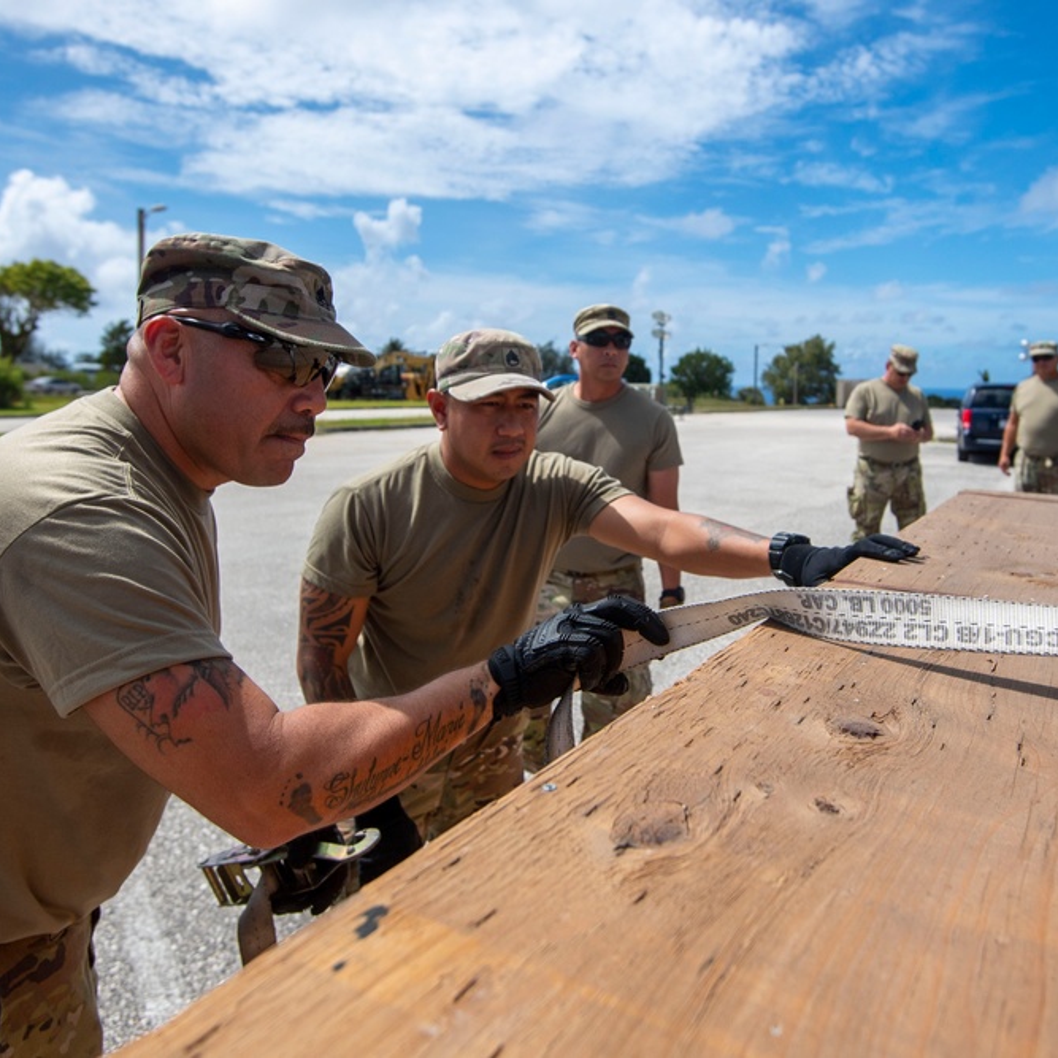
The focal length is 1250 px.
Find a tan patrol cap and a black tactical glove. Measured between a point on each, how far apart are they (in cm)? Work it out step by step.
Tan patrol cap: at (487, 365), depth ≈ 195.8 cm
Black tactical glove: at (570, 654), depth ≈ 121.8 cm
Difference in the image plane ≈ 39.8 cm
Depth difference = 195.8 - 121.8 = 74.0 cm
Total distance = sqrt(difference in the image plane^2 + depth difference^2) = sqrt(39.8^2 + 74.0^2) = 84.0 cm
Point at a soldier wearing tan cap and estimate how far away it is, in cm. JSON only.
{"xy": [489, 559], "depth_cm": 191.2}
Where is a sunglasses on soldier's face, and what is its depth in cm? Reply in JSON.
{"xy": [276, 352], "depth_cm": 125.2}
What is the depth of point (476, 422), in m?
1.894
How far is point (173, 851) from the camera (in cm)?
228.2
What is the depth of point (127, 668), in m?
1.030
